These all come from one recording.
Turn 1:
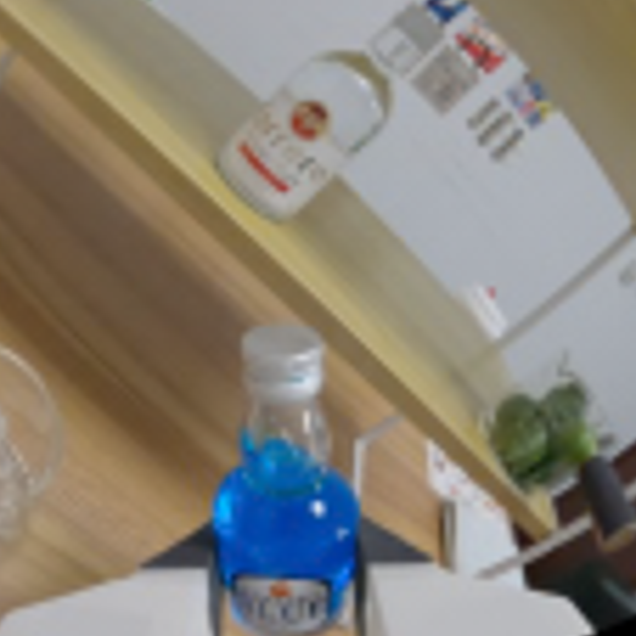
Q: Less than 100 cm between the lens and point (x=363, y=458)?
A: yes
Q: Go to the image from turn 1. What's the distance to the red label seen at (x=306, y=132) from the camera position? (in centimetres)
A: 16.1
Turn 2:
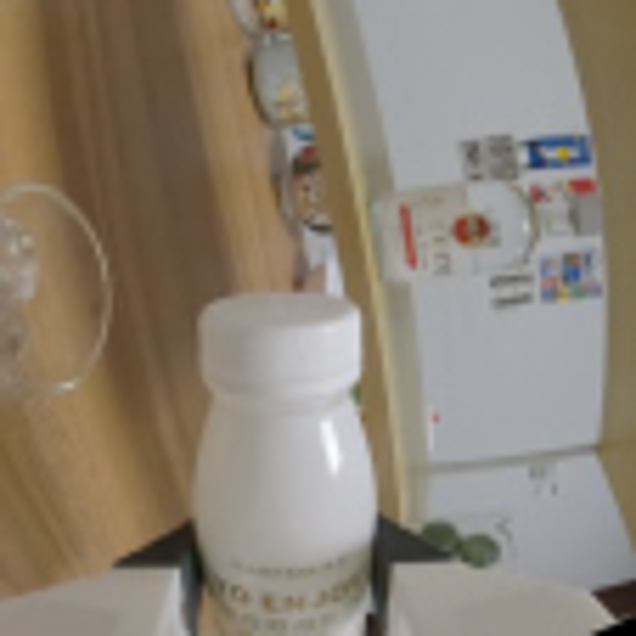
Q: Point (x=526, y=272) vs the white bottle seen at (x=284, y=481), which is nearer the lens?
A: white bottle seen at (x=284, y=481)
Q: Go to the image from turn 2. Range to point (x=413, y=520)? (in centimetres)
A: 25.2
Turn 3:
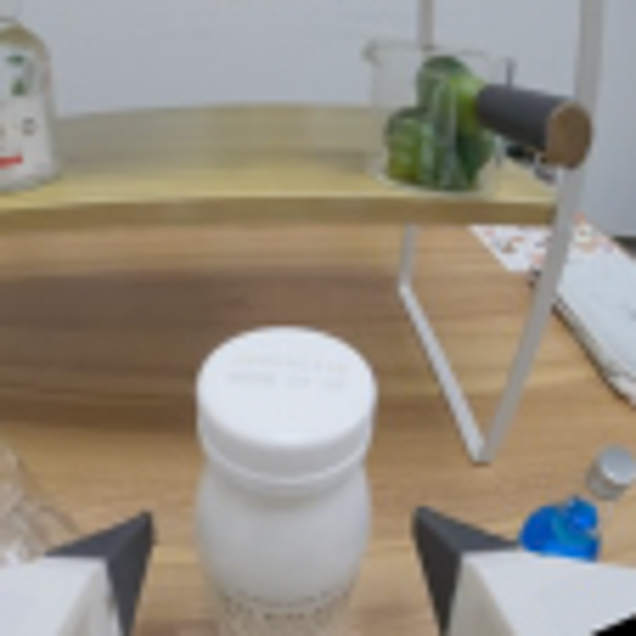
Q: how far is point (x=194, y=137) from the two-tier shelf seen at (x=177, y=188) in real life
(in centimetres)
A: 8.5
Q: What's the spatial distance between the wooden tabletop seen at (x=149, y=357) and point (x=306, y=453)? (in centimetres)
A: 27.6
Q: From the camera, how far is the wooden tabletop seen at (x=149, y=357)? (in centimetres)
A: 33.9
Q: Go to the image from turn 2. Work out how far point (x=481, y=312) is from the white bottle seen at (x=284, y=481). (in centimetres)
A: 205.2
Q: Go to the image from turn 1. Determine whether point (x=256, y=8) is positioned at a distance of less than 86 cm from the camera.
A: no
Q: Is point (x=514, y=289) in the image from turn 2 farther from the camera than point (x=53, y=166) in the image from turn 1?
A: yes
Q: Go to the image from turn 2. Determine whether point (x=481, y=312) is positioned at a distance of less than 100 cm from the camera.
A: no
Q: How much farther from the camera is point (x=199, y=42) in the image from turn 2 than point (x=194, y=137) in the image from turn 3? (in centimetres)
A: 17.1
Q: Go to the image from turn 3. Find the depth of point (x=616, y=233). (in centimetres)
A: 241.6
